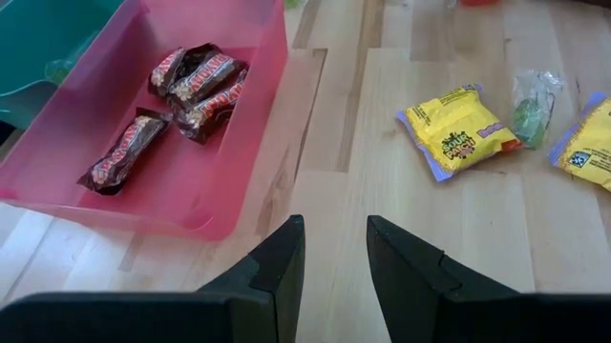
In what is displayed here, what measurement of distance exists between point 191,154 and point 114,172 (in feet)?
0.224

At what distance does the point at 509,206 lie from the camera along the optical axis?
224mm

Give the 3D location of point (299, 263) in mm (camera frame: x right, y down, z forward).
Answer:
(-2, 25, 86)

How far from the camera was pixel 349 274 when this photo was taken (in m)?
0.221

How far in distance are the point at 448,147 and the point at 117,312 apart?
0.248 m

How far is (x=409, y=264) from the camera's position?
7.0 centimetres

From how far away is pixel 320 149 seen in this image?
0.278 meters

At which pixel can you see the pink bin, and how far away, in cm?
[250,143], 26.8 cm

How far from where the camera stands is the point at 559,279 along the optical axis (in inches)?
7.72

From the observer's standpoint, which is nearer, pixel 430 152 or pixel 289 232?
pixel 289 232

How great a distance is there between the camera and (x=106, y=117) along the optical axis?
322mm

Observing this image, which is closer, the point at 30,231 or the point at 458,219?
the point at 458,219

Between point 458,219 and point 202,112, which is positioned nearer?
point 458,219

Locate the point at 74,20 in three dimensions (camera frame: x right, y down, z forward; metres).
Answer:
(-0.312, -0.206, 0.409)

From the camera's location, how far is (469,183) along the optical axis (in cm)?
23.8

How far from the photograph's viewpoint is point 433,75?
0.298 metres

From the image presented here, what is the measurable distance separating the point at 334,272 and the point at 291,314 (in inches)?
6.00

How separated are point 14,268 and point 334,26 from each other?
39.8 centimetres
